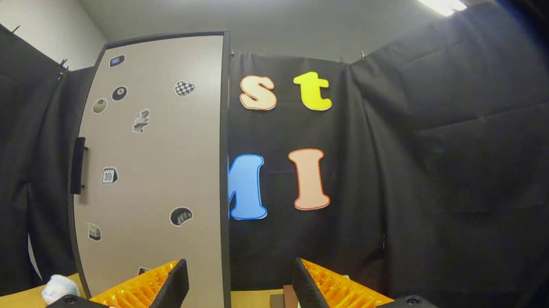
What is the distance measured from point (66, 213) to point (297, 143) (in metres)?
1.22

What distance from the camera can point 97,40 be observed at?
152.5 cm

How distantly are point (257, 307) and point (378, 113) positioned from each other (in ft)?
3.14

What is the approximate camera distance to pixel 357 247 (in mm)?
757

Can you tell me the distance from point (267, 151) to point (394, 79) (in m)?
0.71

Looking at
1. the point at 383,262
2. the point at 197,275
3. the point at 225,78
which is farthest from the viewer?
the point at 383,262

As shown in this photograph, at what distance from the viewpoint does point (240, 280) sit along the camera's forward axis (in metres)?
0.83

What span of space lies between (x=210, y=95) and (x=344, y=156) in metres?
0.69

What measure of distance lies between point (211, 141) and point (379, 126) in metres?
0.73

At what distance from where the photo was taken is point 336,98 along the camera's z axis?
106.2 centimetres

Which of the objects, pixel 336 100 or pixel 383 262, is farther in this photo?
pixel 336 100

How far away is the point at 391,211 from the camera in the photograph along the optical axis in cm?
71.5

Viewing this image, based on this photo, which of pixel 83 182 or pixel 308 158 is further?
pixel 308 158

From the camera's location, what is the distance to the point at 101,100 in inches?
15.50

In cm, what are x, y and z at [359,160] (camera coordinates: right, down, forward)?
(36.7, 2.7, 87.7)

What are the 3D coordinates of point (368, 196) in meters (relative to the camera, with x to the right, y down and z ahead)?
(0.389, 0.187, 0.808)

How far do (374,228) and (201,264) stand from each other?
0.68m

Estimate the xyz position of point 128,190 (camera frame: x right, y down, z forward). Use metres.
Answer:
(-0.292, 0.080, 0.359)

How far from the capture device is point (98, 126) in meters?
0.38

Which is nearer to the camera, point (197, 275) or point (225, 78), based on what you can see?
point (197, 275)

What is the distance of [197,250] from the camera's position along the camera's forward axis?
1.143 ft

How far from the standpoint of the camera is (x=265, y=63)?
107.8 cm

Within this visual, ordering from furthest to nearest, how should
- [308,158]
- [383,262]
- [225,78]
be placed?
[308,158]
[383,262]
[225,78]
